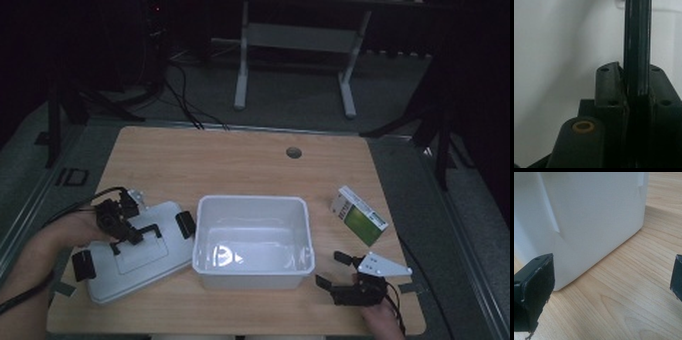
Question: Pick the farther one: the handle at pixel 637,22 or the lid at pixel 529,22.
Answer: lid

Question: In three-dimensional space, how far apart are the handle at pixel 637,22 and the lid at pixel 529,22? In cm, please. Just the number.
Answer: 8

Question: Now determine: the spot at 611,66 or the spot at 547,87, which is farther from the camera?
Answer: spot at 547,87

Question: Please tell me the depth of the spot at 681,24 as seen from the camera. In cm, please. Just the number.
Answer: 15

Question: If I'm looking through this camera, how far away is the spot at 547,114? In cm, please. Just the number.
Answer: 15

Question: How far back from the lens is the spot at 670,164? In cm, please. Just the number.
Answer: 8

Question: Find the distance between the spot at 624,93 and the camera. In cm, please. Just the number.
Answer: 9

Question: Is the separation between the spot at 628,117 and the camera under 17 centimeters? (Y/N)
Answer: Y

